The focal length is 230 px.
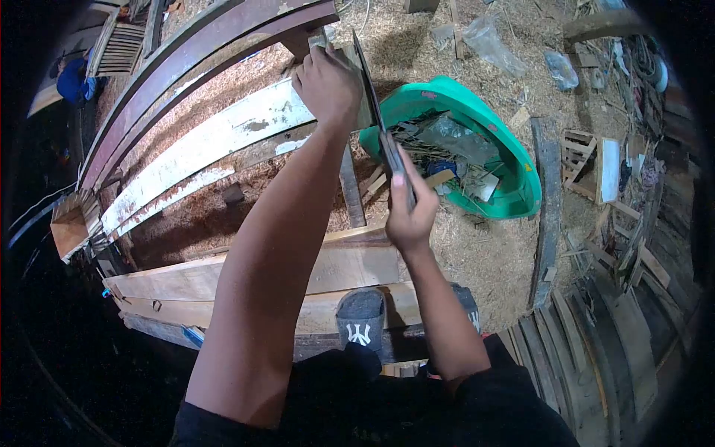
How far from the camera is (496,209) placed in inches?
33.62

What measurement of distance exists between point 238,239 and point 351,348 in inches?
14.92

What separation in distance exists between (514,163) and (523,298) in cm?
87.3

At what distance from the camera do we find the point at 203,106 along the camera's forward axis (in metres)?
0.725

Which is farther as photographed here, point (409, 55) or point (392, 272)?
point (409, 55)

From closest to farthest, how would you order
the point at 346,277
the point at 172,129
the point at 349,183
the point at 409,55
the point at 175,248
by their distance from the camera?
the point at 349,183 → the point at 346,277 → the point at 409,55 → the point at 172,129 → the point at 175,248

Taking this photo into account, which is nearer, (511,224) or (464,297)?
(464,297)

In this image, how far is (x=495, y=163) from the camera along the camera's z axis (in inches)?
30.22

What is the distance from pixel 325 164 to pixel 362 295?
12.36 inches

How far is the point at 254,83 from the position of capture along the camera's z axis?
72.2 centimetres

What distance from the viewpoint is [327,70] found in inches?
10.04

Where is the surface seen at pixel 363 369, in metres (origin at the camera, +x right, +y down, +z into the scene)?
(0.007, 0.309, 0.444)

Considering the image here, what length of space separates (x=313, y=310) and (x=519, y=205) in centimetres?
83.3

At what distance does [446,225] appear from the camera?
0.983 meters

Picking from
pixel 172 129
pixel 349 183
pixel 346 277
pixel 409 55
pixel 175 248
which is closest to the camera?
pixel 349 183

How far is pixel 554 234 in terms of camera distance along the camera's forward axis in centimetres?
87.3

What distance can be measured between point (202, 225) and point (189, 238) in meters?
0.178

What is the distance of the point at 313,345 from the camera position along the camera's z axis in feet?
1.828

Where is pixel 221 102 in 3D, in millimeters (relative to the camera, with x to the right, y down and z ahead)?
(-582, -533, 711)

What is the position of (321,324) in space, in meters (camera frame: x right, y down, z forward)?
(-0.101, 0.244, 0.552)

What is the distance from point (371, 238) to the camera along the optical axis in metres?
0.435

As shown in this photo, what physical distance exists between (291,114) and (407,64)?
64.9cm

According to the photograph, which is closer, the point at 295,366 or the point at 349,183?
the point at 349,183
